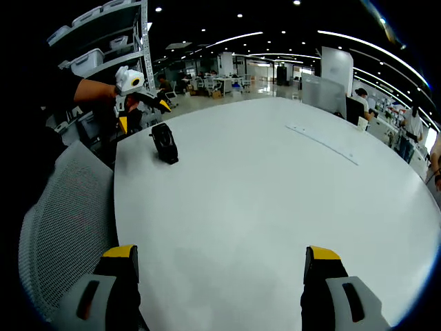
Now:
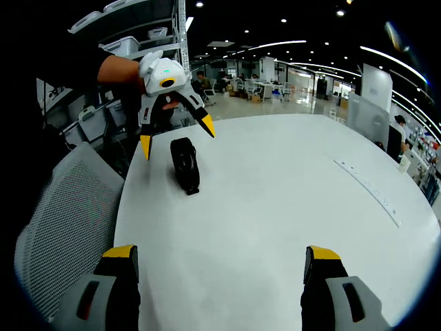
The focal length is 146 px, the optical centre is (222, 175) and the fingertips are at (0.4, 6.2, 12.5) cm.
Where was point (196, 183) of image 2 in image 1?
[175, 155]
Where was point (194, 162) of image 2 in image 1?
[172, 140]
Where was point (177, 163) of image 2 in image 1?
[159, 140]
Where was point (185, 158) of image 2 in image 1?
[165, 136]
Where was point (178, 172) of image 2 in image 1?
[160, 148]
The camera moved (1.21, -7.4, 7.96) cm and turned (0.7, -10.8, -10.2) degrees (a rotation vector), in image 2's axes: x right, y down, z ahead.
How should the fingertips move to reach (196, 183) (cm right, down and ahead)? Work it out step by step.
Same point in image 1: (175, 155)
Lens distortion: small
Corrected for the turn = (175, 155) rotated by (-0.7, 10.8, 10.2) degrees = (208, 152)
Shift in y = 152 − 183 = -31 px
Pixels from centre = 152 − 175 = -23 px
Depth = (focal length × move down − pixels from centre × move ahead) ÷ shift = (146 × (-7.4) − (-23) × 7.96) ÷ (-31) = (-1080.4 − (-183.08)) ÷ (-31) = -897.32 ÷ (-31) = 28.9 cm
Right of the camera = (x − centre x) × depth ÷ focal length = (196 − 222) × 28.9 ÷ 146 = -5.1 cm
Down from the camera = (y − centre y) × depth ÷ focal length = (183 − 175) × 28.9 ÷ 146 = 1.6 cm
From the fingertips = (right, down, depth) − fingertips = (-5.1, 1.6, 28.9) − (0.4, 6.2, 12.5) = (-5.5, -4.6, 16.4) cm
Between the fingers? no
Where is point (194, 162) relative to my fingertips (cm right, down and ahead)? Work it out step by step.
Same point in image 1: (172, 140)
Lens distortion: too large to triangulate
Depth by eye ≈ 27.5 cm
Right of the camera = (x − centre x) × depth ÷ focal length = (194 − 222) × 27.5 ÷ 146 = -5.3 cm
Down from the camera = (y − centre y) × depth ÷ focal length = (162 − 175) × 27.5 ÷ 146 = -2.4 cm
From the fingertips = (right, down, depth) − fingertips = (-5.3, -2.4, 27.5) − (0.4, 6.2, 12.5) = (-5.7, -8.6, 15.0) cm
Between the fingers? no
